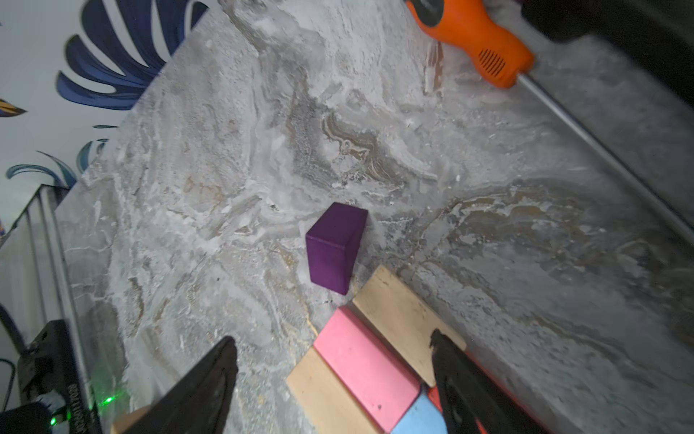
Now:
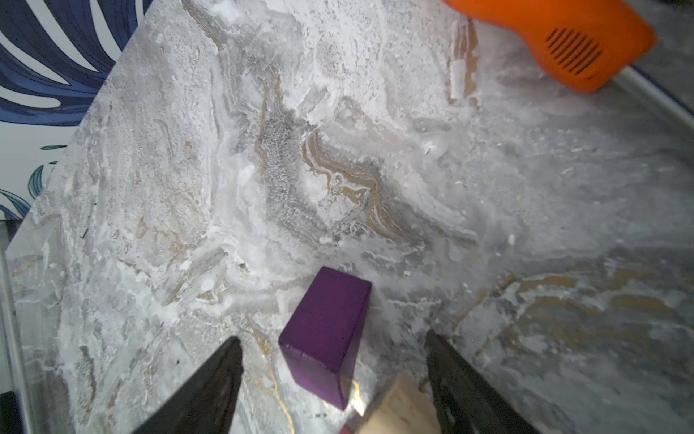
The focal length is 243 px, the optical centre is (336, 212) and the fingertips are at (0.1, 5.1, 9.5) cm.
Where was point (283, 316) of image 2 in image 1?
[303, 238]
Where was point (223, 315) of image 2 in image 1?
[257, 242]
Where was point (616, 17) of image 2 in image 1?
[510, 44]
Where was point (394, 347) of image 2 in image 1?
[381, 251]
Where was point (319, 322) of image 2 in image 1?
[332, 228]
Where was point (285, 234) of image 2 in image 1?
[306, 183]
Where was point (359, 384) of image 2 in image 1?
[356, 277]
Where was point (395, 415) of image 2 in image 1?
[379, 281]
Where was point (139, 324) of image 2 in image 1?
[185, 256]
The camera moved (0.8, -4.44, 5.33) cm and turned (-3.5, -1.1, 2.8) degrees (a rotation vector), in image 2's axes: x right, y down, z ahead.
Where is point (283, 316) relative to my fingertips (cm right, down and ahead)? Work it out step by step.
Same point in image 1: (303, 238)
Lens distortion: small
With the camera's turn undone = (303, 238) rotated by (3.5, 1.1, -2.8) degrees = (309, 224)
Parallax in y = 224 - 316 = -92 px
Pixels from centre = 224 - 212 = 12 px
Depth = (focal length × move down - pixels from centre × move ahead) / parallax = (243 × (-4.44) - 12 × 5.33) / (-92) = (-1078.92 - 63.96) / (-92) = -1142.88 / (-92) = 12.4 cm
Right of the camera ≈ -2.7 cm
Down from the camera ≈ 5.0 cm
Offset = (right, down, depth) - fingertips = (-2.7, 5.0, 12.4) - (0.1, 5.1, 9.5) = (-2.8, -0.1, 2.9) cm
Would closing now pinch that exact spot? no
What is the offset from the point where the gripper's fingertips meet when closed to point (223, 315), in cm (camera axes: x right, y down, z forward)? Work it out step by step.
Same point in image 1: (257, 242)
Lens distortion: small
With the camera's turn undone = (257, 242) rotated by (3.5, 1.1, -2.8) degrees = (264, 231)
Parallax in y = 231 - 315 = -84 px
Pixels from centre = 231 - 212 = 19 px
Depth = (focal length × move down - pixels from centre × move ahead) / parallax = (243 × (-4.44) - 19 × 5.33) / (-84) = (-1078.92 - 101.27) / (-84) = -1180.19 / (-84) = 14.0 cm
Right of the camera ≈ -6.5 cm
Down from the camera ≈ 5.6 cm
Offset = (right, down, depth) - fingertips = (-6.5, 5.6, 14.0) - (0.1, 5.1, 9.5) = (-6.6, 0.5, 4.5) cm
Would closing now pinch that exact spot? no
